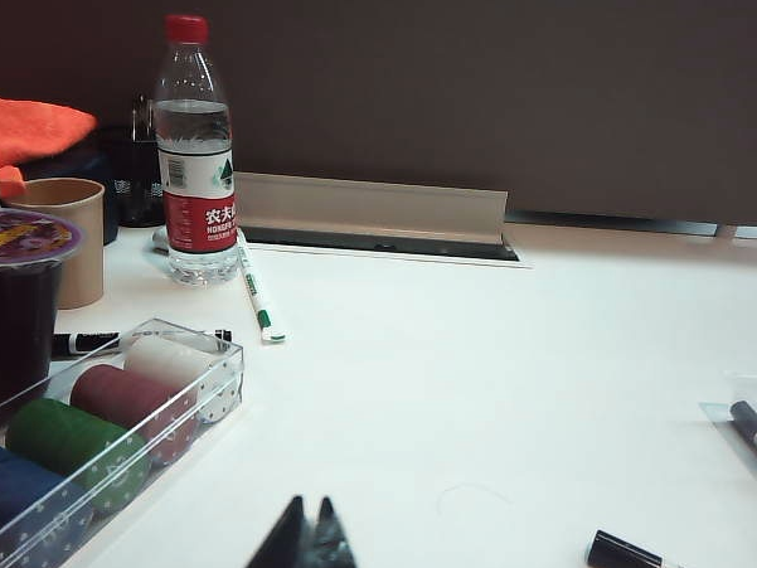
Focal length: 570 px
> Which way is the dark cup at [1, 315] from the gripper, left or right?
Easy: left.
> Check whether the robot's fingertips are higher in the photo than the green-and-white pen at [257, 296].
No.
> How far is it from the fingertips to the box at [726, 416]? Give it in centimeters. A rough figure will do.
My estimate: 42 cm.
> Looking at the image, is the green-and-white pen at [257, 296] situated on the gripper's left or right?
Confirmed: left.
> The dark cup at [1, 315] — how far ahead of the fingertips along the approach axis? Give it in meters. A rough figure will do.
0.19 m ahead.
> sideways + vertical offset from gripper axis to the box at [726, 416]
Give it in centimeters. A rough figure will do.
Shift 27 cm right and 20 cm down.
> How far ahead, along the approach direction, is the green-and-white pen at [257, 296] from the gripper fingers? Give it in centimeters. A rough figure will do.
38 cm or so.
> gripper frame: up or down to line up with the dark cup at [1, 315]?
Shift down.
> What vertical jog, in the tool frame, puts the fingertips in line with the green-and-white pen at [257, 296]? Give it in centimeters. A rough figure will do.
Move 17 cm down.
